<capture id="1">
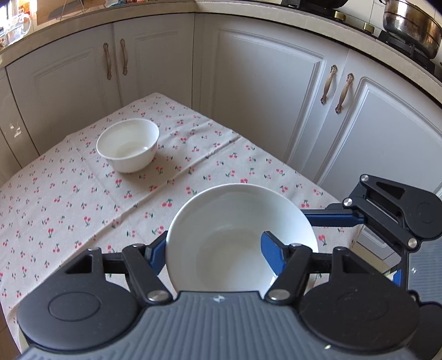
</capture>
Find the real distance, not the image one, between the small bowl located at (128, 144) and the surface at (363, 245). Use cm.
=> around 97.7 cm
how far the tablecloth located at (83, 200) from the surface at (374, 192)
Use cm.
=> around 38.4 cm
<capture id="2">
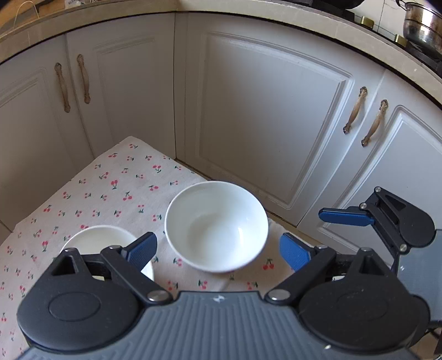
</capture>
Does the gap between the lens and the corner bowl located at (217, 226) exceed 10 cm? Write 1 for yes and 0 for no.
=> 1
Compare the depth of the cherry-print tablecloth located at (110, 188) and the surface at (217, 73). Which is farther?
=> the surface at (217, 73)
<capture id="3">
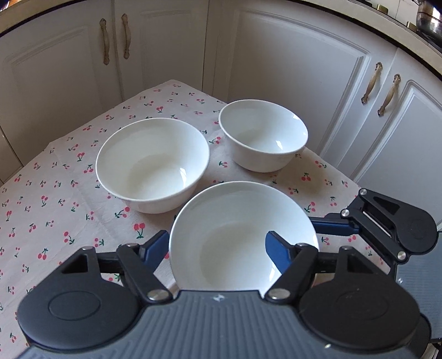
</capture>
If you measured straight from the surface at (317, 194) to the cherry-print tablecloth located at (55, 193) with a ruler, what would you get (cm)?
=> around 33.5 cm
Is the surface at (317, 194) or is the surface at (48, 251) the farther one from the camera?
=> the surface at (317, 194)
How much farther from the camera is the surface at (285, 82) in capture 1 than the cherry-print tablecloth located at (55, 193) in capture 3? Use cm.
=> 42.3 cm
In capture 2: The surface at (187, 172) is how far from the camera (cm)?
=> around 32.4 cm
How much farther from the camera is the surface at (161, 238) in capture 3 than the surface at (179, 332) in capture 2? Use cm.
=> 8.4 cm
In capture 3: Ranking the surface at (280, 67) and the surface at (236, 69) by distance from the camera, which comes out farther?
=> the surface at (236, 69)
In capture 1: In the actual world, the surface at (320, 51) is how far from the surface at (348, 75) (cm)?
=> around 11.4 cm
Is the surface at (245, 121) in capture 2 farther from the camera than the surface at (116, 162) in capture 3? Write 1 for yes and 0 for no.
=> 1
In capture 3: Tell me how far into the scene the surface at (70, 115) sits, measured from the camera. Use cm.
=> around 44.4 cm
